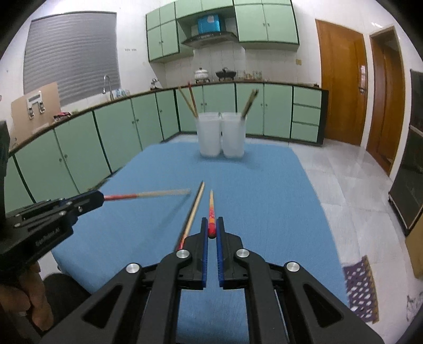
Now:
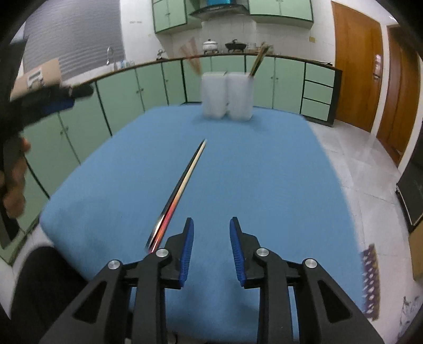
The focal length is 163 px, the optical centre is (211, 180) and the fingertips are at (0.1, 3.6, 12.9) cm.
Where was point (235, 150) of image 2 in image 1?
[230, 191]
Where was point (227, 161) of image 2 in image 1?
[224, 202]
